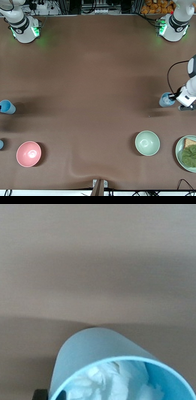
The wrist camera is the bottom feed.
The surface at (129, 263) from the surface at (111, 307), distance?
3.4 cm.
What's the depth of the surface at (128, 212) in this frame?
20.5 cm.
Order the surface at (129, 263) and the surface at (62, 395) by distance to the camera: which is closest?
The surface at (62, 395).
